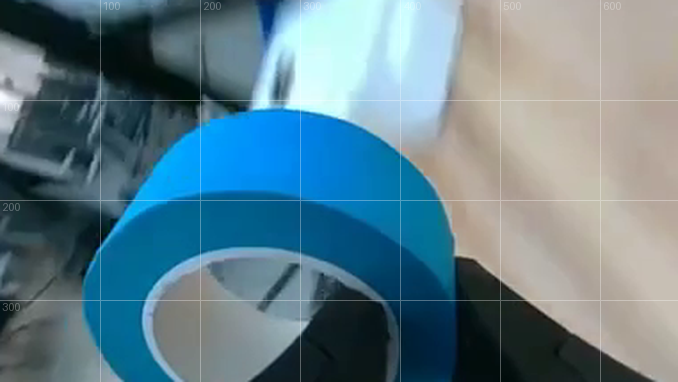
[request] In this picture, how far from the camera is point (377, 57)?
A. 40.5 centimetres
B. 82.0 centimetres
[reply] A. 40.5 centimetres
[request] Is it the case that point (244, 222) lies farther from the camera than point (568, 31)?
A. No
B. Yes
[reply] A. No
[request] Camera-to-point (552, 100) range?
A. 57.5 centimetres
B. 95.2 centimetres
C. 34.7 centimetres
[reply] C. 34.7 centimetres
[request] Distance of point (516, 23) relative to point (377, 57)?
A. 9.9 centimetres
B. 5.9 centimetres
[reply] A. 9.9 centimetres
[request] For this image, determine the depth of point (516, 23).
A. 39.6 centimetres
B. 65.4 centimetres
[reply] A. 39.6 centimetres
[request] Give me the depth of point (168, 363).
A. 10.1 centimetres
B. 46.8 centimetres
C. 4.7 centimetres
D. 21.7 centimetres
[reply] A. 10.1 centimetres
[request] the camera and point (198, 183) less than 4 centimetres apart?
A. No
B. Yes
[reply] A. No
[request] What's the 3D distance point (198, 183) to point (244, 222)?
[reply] 0.9 centimetres.
